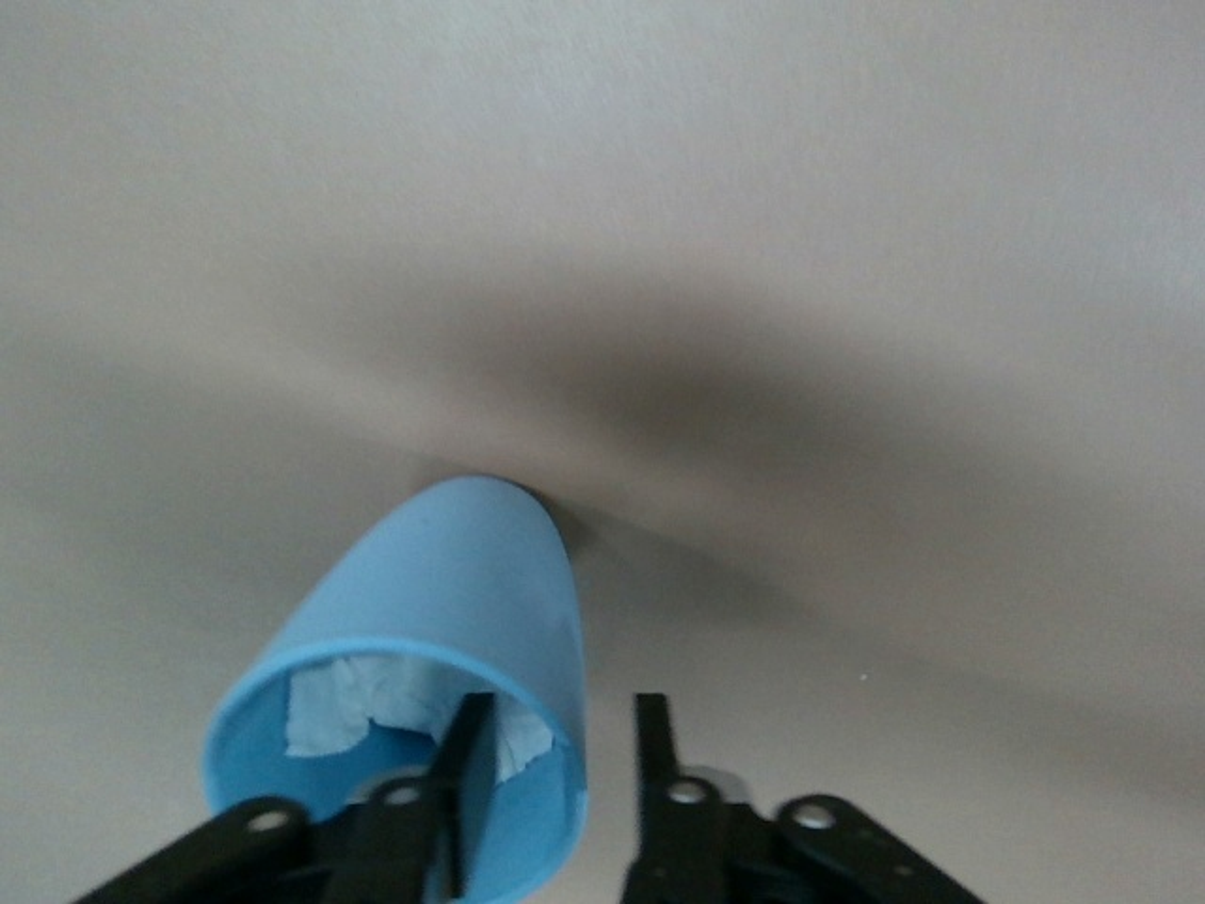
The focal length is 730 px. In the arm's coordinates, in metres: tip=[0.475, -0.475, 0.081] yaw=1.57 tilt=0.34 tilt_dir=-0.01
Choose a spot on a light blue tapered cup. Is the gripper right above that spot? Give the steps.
Light blue tapered cup: at (458, 582)
Where the gripper would land: (562, 736)
Offset right in the image ≈ -0.022 m
Offset up in the image ≈ 0.034 m
Image right, in the arm's axes = (cos(yaw), sin(yaw)) = (cos(1.57), sin(1.57)) = (0.001, 1.000)
Image up, in the arm's axes = (-sin(yaw), cos(yaw)) = (-1.000, 0.001)
Move = offset right · image right + offset up · image up = -0.022 · (0.001, 1.000) + 0.034 · (-1.000, 0.001) = (-0.034, -0.022) m
New position = tip + move = (0.475, -0.475) + (-0.034, -0.022) = (0.441, -0.497) m
Length of the move = √((-0.034)² + (-0.022)²) = 0.040 m
Lined up (within 0.02 m)? 0.040 ≥ 0.02, so no
